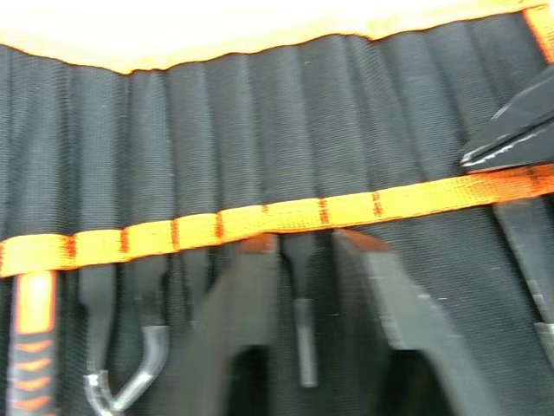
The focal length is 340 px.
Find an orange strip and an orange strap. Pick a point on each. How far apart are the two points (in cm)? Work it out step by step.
Orange strip: at (35, 308), depth ≈ 9.4 cm
Orange strap: at (45, 251), depth ≈ 9.8 cm
Difference in the image plane ≈ 1.5 cm
Depth difference = 9.8 - 9.4 = 0.4 cm
Straight-line distance = sqrt(difference in the image plane^2 + depth difference^2) = sqrt(1.5^2 + 0.4^2) = 1.6 cm
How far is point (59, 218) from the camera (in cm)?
10.1
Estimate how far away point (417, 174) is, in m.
0.112
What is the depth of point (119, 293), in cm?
10.0
